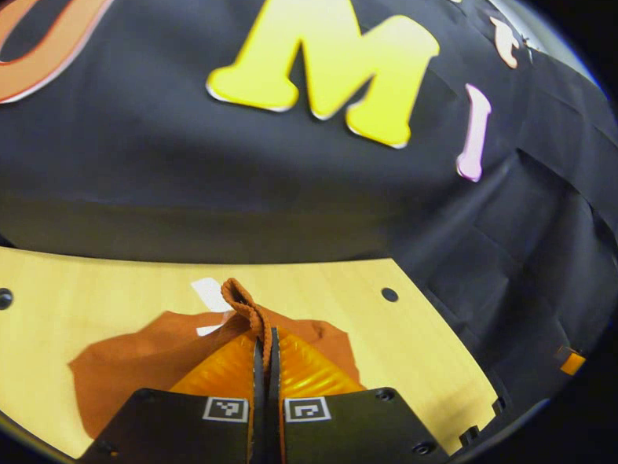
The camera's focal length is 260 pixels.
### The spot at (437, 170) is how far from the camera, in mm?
497 millimetres

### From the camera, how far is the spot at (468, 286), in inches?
31.9 inches

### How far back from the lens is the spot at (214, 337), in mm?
316 millimetres

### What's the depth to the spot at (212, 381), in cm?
7.8 centimetres

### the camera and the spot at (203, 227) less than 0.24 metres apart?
no

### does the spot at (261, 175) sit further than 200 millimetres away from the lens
yes

